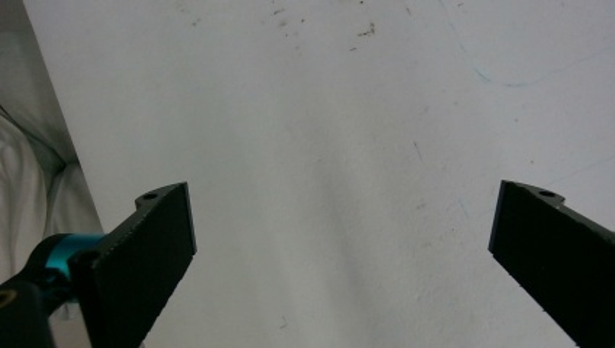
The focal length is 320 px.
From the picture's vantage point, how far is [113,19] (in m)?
0.25

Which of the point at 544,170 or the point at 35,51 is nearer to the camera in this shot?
the point at 544,170

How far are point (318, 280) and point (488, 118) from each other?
17.0 cm

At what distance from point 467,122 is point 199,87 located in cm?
20.1

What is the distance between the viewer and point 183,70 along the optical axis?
0.24m

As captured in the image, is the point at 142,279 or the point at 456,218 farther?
the point at 456,218

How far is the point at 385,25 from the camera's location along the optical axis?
23.7 cm

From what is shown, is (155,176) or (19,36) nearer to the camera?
(155,176)

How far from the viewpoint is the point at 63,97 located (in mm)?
242

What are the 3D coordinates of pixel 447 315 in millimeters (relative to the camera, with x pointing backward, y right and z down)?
(-220, 99, 100)

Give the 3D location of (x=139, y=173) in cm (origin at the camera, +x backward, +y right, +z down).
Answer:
(-23.5, -12.5, 0.0)

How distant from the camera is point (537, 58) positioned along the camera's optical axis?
231mm

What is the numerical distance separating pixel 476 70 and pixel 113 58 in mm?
276

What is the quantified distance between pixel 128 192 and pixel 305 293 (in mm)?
151

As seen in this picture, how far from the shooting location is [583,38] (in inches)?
9.08

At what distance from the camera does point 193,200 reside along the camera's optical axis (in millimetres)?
232

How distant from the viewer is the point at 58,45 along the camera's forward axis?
246 millimetres

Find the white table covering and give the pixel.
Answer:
[327, 109]
